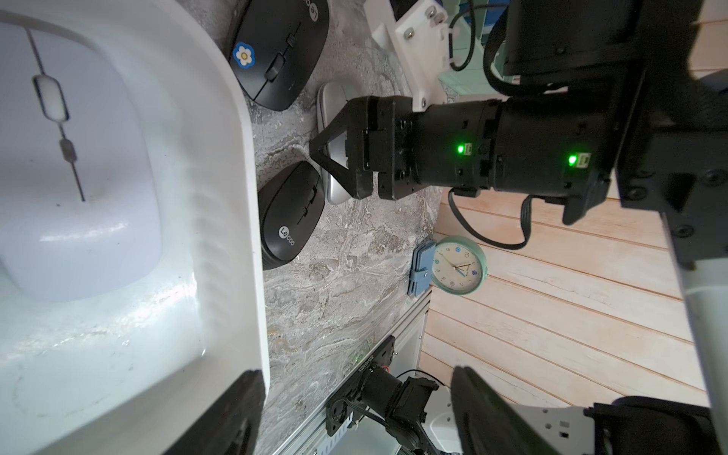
1. To reach the flower sticker at (243,55) from the image centre, should the gripper move away from or towards the image's left edge?
towards
2. Should a rope on the white mouse at (78,178) be pulled rightwards to centre it in the frame?
yes
3. Which edge should a side-to-side scan start from, left or right, if the white mouse at (78,178) is meant to come ahead of the flower sticker at (243,55)?
left
